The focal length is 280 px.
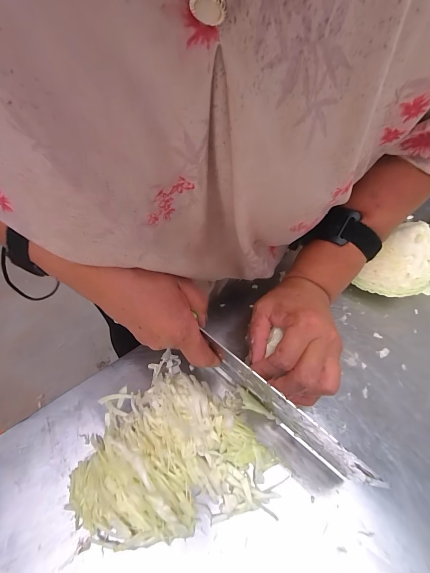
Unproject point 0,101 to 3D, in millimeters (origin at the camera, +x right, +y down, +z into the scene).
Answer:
(-92, -80, 122)

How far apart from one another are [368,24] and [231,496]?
320 millimetres

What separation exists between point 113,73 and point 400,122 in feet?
0.62

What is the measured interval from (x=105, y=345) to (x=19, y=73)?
1134mm

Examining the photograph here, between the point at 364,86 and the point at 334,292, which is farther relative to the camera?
the point at 334,292

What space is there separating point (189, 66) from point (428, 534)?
14.79 inches

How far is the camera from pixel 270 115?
0.468ft

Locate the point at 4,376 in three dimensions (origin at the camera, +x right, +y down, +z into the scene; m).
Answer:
(-0.792, 0.338, 1.071)

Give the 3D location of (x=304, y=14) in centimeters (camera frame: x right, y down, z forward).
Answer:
(3.6, -11.0, 11.5)

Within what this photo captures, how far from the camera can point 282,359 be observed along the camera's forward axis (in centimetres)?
23.9

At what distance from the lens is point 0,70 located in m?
0.12

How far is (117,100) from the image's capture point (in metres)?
0.14

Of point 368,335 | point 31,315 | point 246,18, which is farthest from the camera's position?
point 31,315

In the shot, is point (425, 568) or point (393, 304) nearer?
point (425, 568)

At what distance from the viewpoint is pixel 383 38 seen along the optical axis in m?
0.12

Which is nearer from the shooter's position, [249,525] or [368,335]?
[249,525]

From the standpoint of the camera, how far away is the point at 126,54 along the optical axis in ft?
0.40

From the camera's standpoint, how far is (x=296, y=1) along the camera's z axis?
0.365 ft

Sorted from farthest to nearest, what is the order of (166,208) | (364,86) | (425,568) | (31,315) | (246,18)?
(31,315)
(425,568)
(166,208)
(364,86)
(246,18)

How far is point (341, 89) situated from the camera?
142 millimetres

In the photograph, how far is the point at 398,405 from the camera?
0.995 ft

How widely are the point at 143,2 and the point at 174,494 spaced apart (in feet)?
1.02

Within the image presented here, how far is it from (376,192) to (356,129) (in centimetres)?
13.0
